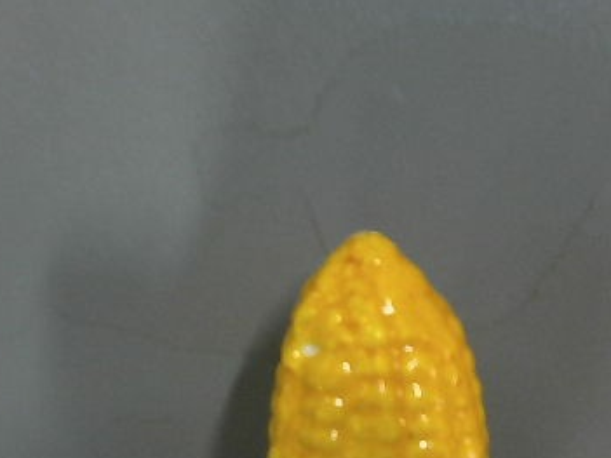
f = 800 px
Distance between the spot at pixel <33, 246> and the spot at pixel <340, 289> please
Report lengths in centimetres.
Close to 7.3 centimetres.
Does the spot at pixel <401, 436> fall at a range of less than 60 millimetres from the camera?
No.
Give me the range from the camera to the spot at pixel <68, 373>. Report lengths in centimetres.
Close to 17.7 centimetres.
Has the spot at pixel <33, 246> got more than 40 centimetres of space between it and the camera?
No.
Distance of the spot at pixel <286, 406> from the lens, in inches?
Somewhere near 5.4 inches.
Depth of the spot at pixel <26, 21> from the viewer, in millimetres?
The depth is 165 millimetres.
